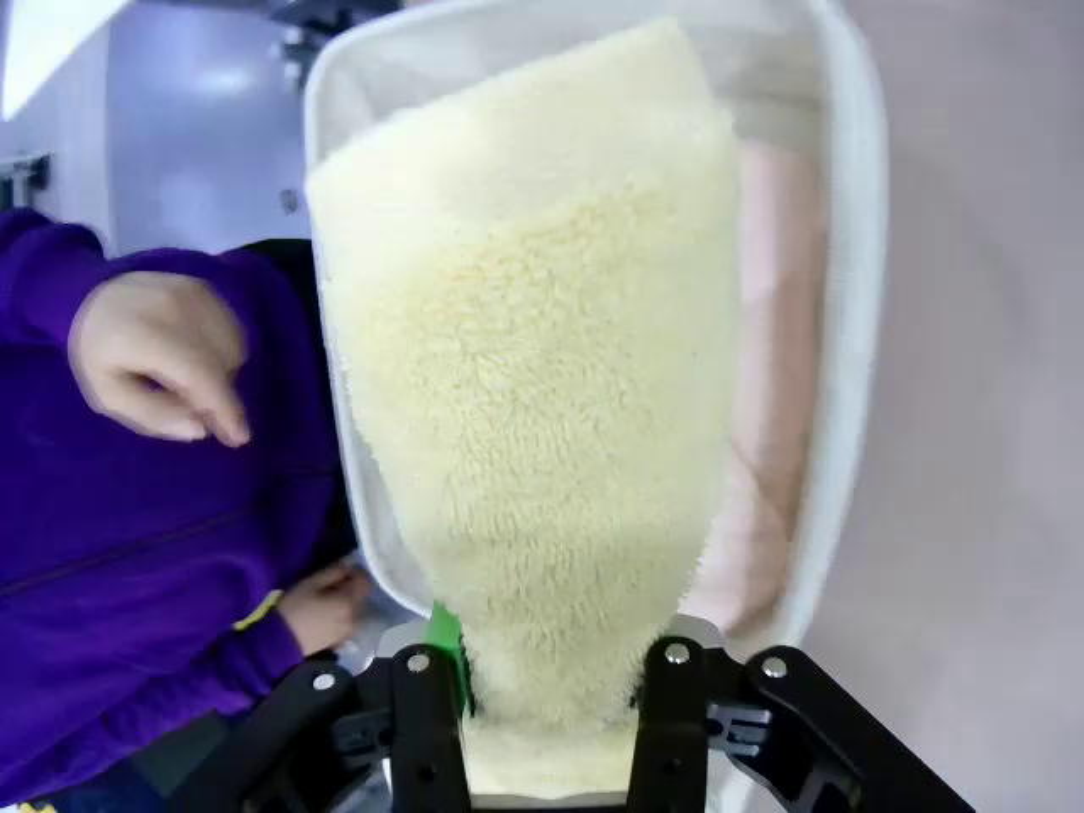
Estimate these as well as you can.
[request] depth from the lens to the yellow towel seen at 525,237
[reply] About 7.9 centimeters.
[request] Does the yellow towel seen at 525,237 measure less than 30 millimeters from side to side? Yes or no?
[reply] No.
